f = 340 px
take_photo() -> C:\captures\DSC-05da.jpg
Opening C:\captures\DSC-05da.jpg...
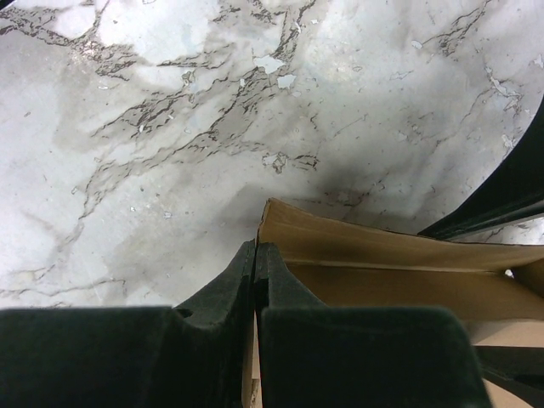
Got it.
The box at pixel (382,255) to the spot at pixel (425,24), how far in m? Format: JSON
{"result_m": 0.116}

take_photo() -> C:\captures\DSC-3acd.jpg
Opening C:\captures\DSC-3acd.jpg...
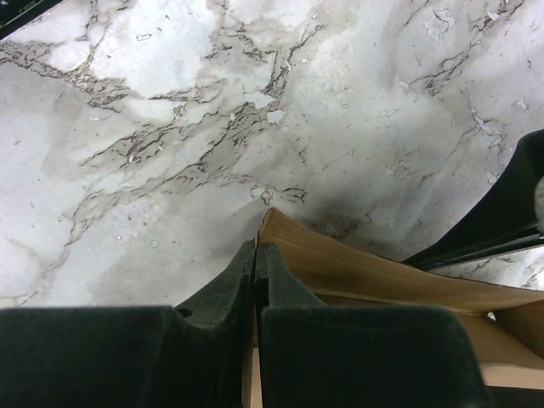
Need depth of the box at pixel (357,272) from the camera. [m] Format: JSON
{"result_m": 0.179}

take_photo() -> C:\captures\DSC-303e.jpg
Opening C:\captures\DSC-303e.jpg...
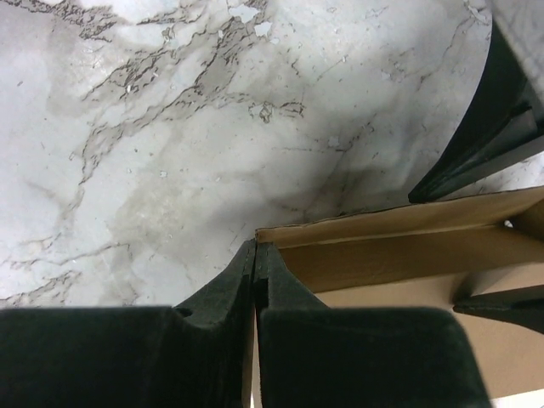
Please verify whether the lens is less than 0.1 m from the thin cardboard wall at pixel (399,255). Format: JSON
{"result": false}

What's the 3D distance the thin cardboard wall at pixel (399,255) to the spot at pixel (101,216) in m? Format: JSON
{"result_m": 0.158}

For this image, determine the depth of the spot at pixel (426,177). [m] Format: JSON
{"result_m": 0.163}

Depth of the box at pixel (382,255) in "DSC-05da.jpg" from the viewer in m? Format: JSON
{"result_m": 0.178}

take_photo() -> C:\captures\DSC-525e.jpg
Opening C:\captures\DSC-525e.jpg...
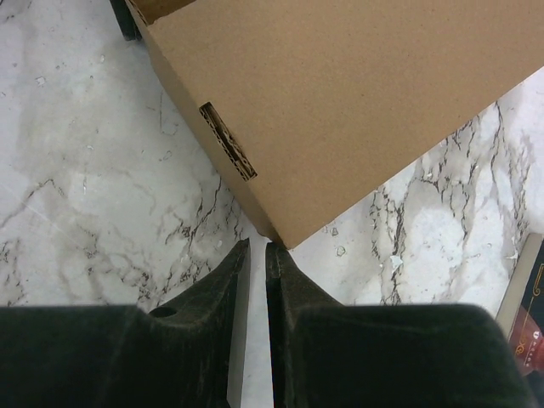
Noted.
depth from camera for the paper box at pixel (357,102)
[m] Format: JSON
{"result_m": 0.127}

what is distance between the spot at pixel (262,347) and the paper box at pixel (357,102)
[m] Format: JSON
{"result_m": 0.137}

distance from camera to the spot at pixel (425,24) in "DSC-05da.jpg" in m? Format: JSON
{"result_m": 0.159}

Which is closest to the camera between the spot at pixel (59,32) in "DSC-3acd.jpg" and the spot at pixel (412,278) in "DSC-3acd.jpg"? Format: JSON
{"result": "spot at pixel (59,32) in \"DSC-3acd.jpg\""}

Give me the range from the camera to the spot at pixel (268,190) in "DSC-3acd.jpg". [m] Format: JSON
{"result_m": 0.172}

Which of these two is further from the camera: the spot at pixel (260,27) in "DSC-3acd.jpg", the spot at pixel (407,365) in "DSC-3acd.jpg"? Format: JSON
{"result": "spot at pixel (260,27) in \"DSC-3acd.jpg\""}

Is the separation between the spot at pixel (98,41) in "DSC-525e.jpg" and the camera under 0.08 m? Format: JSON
{"result": false}

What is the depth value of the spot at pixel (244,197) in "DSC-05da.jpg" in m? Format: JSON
{"result_m": 0.173}

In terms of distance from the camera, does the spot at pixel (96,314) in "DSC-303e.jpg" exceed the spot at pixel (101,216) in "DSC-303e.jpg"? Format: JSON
{"result": false}

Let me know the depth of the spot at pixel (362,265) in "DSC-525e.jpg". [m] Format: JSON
{"result_m": 0.196}

